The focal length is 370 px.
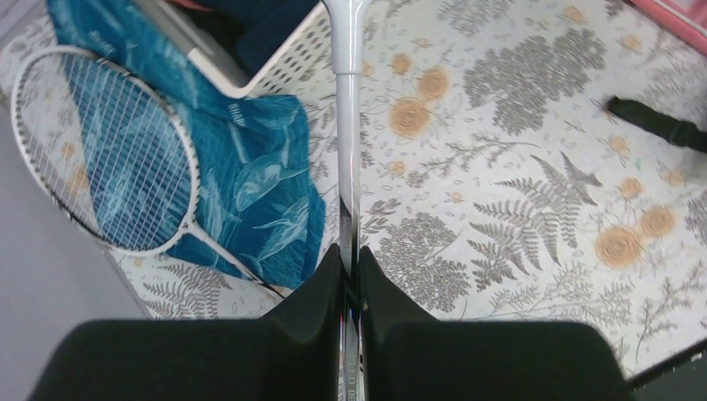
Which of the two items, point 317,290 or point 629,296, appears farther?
point 629,296

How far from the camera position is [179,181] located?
1.212ft

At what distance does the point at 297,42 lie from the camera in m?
0.320

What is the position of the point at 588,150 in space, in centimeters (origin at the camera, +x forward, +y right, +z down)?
(34.6, 22.6, -4.8)

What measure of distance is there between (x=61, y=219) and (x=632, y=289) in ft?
2.082

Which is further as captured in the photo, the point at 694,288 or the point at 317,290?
the point at 694,288

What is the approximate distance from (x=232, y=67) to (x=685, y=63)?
1.381 ft

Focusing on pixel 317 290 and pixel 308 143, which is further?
pixel 308 143

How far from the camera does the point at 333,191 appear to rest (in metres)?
0.390

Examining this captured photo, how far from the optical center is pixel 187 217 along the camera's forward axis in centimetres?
37.5

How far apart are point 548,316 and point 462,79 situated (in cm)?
25.1

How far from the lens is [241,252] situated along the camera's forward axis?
38.2 centimetres

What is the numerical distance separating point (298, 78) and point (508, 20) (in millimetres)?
217

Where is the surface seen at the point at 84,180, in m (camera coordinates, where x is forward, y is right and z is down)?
(0.437, -0.323, -0.024)

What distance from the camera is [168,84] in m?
0.336

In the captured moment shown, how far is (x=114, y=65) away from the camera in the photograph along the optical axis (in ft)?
1.158

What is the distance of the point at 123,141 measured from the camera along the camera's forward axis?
1.235 feet

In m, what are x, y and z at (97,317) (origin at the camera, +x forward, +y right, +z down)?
(0.406, -0.287, 0.131)

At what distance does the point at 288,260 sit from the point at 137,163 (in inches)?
7.37

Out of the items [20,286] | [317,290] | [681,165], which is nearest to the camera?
[317,290]

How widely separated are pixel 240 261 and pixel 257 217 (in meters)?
0.050

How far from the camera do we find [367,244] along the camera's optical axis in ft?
1.266

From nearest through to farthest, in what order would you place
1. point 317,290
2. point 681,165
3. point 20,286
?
point 317,290, point 681,165, point 20,286
